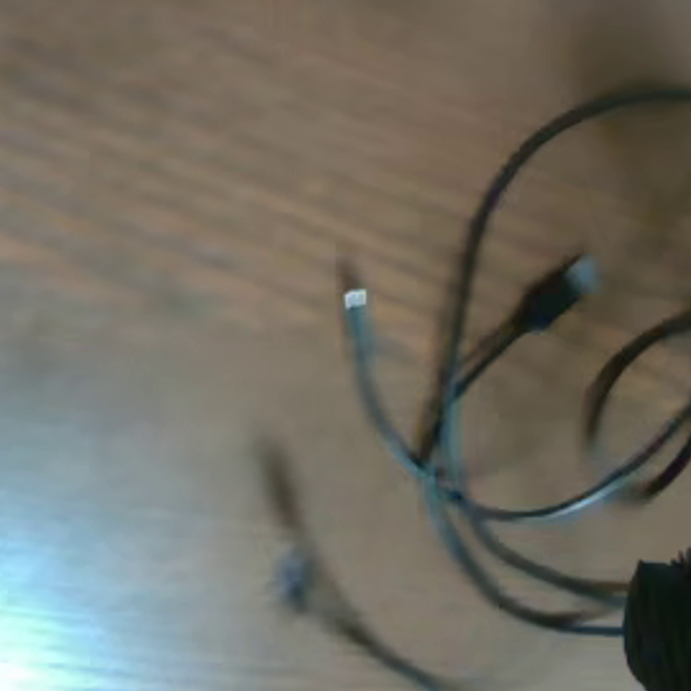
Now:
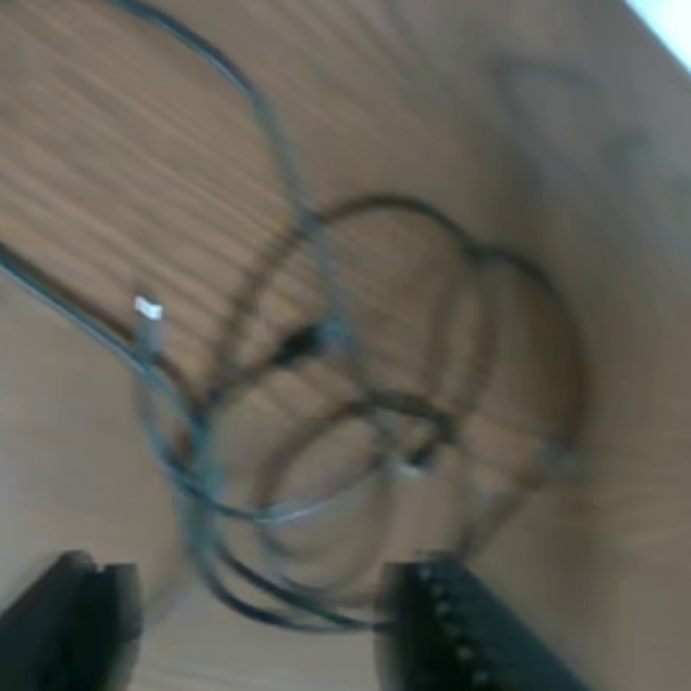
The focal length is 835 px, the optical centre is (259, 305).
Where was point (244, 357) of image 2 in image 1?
[478, 323]
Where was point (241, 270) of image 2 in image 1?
[460, 219]
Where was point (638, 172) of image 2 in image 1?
out of view
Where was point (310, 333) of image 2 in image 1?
[556, 280]
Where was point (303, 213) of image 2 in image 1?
[525, 134]
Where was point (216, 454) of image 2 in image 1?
[461, 445]
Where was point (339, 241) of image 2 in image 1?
[581, 161]
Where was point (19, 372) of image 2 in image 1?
[220, 389]
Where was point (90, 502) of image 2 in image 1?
[328, 521]
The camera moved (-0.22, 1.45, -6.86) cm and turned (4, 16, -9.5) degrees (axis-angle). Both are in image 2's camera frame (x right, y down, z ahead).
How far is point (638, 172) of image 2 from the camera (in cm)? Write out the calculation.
In image 1: out of view, so can't triangulate
Depth ≈ 60.7 cm
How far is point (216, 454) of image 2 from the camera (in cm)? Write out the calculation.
In image 1: (461, 445)
Lens distortion: small
Without the rotation = (461, 445) rotated by (-4, -16, 9.5) degrees = (196, 514)
Parallax in y = 514 − 454 = 60 px
Pixels from centre = 514 − 305 = 209 px
Depth = (focal length × move down − pixels from centre × move ahead) / parallax = (835 × 1.45 − 209 × (-6.86)) / 60 = (1210.75 − (-1433.74)) / 60 = 2644.49 / 60 = 44.1 cm
